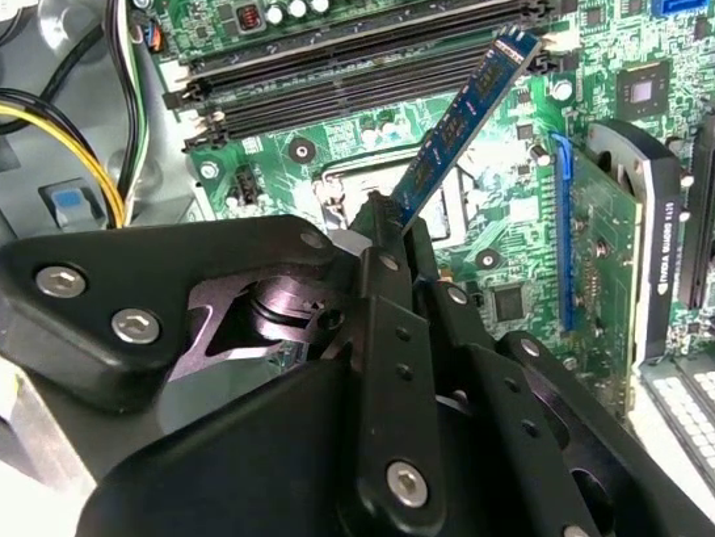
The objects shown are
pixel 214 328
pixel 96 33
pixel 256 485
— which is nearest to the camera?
pixel 256 485

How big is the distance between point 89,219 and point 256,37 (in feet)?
0.421

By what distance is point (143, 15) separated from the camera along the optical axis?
195 mm

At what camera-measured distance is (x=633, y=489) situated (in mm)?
93

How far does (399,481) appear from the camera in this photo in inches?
2.67

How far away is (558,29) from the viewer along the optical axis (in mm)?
194

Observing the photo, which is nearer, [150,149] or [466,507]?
[466,507]

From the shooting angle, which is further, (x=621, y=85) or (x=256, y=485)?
(x=621, y=85)

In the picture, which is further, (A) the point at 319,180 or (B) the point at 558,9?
(A) the point at 319,180

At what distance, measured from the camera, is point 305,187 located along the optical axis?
241mm

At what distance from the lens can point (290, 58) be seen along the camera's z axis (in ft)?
0.663

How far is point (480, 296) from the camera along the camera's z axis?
27.0cm

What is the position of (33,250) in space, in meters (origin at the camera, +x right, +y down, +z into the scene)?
(-0.048, -0.003, 0.076)

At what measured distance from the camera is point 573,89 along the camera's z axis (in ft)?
0.716

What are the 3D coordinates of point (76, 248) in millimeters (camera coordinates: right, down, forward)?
(-44, -3, 80)

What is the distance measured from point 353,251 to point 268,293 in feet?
0.099

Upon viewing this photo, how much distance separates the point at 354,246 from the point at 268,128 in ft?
0.358

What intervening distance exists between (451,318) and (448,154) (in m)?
0.049

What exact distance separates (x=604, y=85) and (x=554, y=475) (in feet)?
0.622

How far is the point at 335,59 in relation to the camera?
0.205 metres

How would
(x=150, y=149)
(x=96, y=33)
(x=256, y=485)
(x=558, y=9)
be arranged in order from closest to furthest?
(x=256, y=485) < (x=558, y=9) < (x=96, y=33) < (x=150, y=149)

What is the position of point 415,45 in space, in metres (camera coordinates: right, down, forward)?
(0.023, -0.089, 0.205)

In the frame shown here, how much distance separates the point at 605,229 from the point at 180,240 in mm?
165
